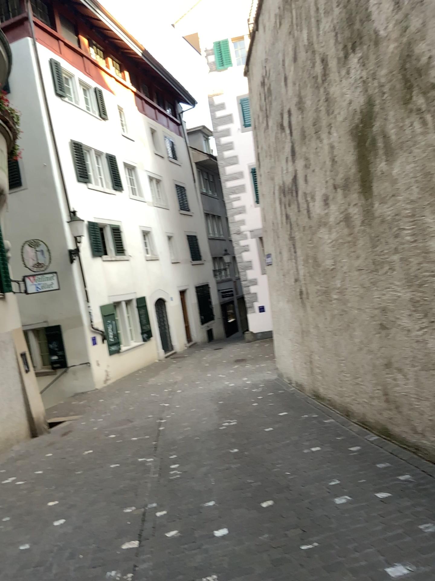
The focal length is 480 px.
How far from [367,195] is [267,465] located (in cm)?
260

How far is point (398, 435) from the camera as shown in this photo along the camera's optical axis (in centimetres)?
404

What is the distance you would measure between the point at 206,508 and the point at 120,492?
1.19 metres

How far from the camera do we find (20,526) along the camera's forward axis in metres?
4.03

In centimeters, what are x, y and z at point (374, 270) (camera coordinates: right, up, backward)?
(136, 12, -417)

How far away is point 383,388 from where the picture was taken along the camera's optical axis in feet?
14.0

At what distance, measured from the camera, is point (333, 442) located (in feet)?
15.6

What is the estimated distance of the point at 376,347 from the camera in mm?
4301

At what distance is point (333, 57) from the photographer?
464 centimetres

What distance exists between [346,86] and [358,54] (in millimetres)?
375

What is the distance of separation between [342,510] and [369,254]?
6.92ft

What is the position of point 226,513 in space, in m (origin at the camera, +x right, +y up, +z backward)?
(0.07, -1.68, -3.56)

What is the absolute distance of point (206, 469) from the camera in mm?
4719

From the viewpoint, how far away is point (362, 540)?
8.93 feet

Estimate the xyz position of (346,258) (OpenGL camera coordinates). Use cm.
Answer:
(131, 26, -486)

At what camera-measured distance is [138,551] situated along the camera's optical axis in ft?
10.6
